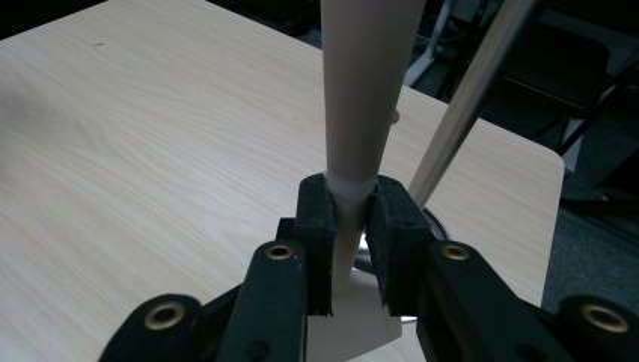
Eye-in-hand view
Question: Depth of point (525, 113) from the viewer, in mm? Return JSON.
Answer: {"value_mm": 1451}

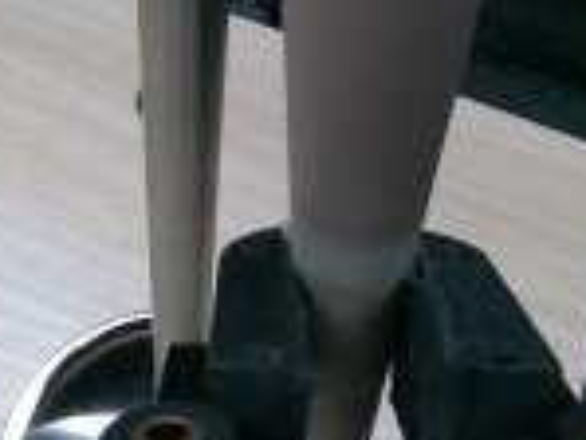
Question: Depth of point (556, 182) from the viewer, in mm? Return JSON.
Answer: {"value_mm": 484}

